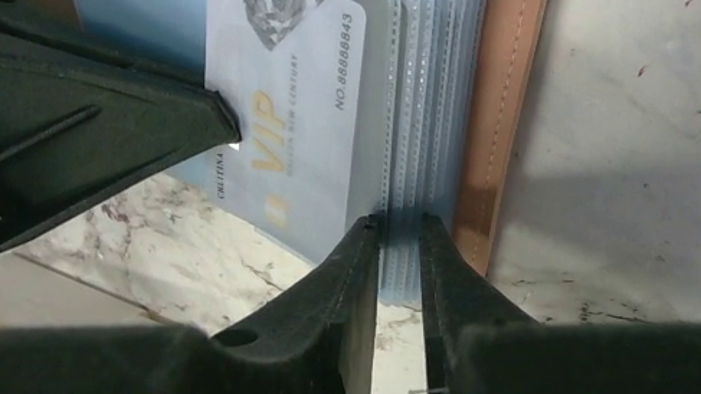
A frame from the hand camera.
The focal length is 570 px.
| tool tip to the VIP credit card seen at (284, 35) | 58 millimetres. |
